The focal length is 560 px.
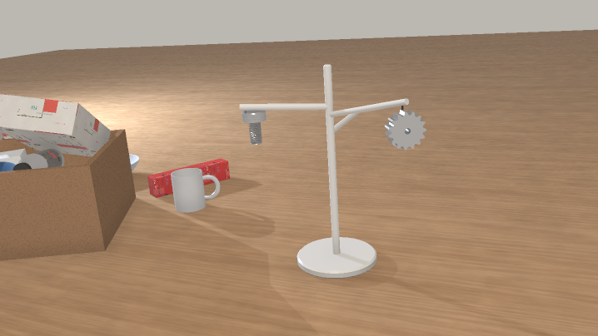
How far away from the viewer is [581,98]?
6.884ft

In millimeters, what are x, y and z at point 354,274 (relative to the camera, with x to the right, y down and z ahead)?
(89, 172, 898)

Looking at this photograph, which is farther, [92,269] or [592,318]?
[92,269]

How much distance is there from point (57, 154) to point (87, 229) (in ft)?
0.794

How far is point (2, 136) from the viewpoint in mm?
1309

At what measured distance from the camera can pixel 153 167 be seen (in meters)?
1.583

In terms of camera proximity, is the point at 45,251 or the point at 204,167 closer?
the point at 45,251

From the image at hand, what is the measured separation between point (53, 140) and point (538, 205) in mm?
994

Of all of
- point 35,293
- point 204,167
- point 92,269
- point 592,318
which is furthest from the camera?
point 204,167

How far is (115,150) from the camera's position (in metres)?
1.192

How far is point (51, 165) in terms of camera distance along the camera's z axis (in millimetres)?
1140

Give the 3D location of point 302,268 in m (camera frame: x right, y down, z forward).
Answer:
(0.006, 0.166, 0.926)

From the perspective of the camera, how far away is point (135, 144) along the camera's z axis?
73.49 inches

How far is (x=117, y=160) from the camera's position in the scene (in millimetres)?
1205

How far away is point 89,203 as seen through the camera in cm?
102.7

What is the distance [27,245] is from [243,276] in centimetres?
43.5

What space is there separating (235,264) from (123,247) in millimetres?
246
